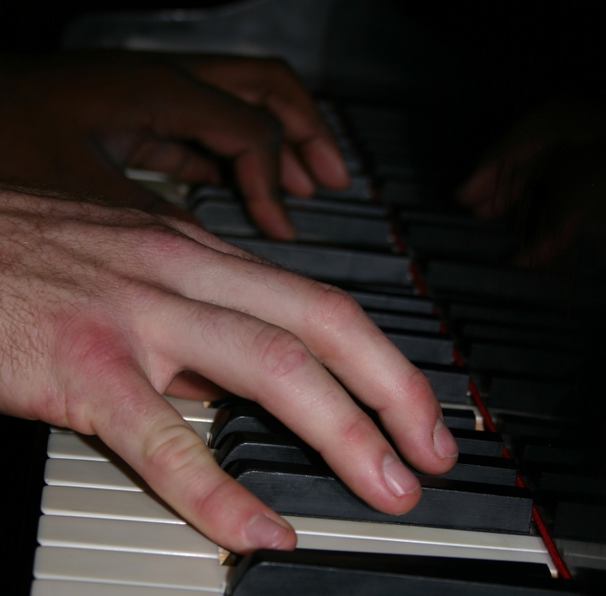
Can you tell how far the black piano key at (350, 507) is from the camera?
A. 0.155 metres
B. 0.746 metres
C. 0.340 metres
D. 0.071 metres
C. 0.340 metres
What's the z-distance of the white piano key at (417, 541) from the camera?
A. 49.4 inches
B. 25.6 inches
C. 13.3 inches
C. 13.3 inches
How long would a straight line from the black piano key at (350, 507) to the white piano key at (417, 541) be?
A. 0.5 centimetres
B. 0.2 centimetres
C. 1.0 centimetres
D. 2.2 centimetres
D. 2.2 centimetres
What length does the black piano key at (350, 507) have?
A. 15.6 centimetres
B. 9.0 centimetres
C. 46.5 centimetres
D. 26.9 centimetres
B. 9.0 centimetres
